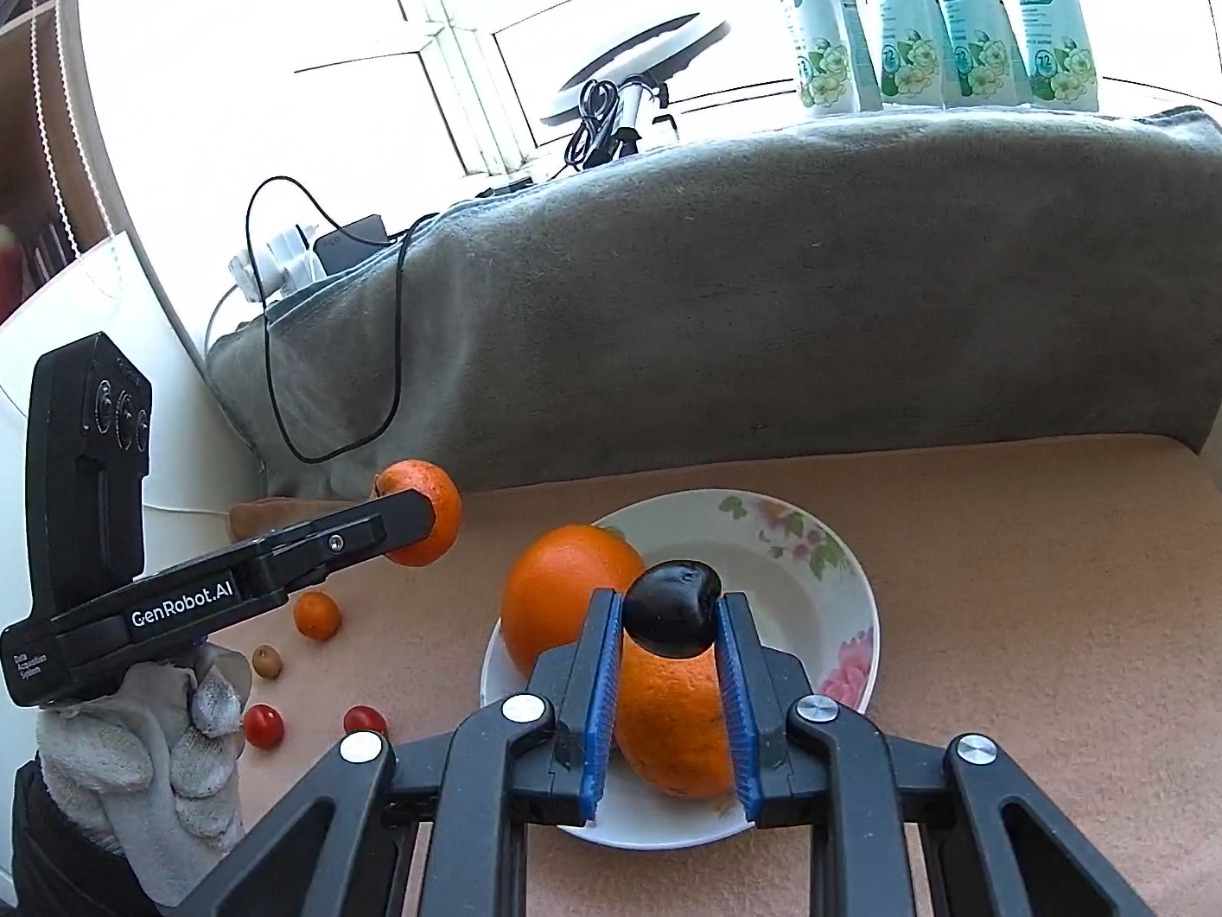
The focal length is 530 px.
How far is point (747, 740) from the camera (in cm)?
7.2
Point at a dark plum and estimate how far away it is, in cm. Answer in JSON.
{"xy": [672, 606], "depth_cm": 11.4}
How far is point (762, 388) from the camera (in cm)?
26.7
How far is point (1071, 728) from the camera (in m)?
0.147
